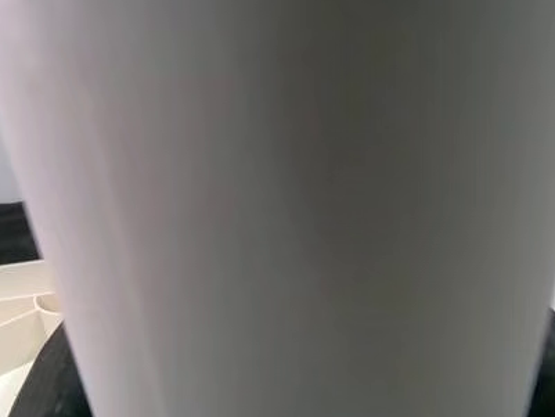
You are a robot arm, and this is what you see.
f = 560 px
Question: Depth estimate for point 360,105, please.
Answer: The camera is 4.1 cm from point 360,105.

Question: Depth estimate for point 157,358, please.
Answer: The camera is 5.2 cm from point 157,358.

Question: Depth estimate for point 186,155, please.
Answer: The camera is 4.2 cm from point 186,155.

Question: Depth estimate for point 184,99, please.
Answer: The camera is 4.0 cm from point 184,99.

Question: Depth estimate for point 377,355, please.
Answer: The camera is 5.3 cm from point 377,355.

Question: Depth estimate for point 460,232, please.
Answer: The camera is 4.8 cm from point 460,232.

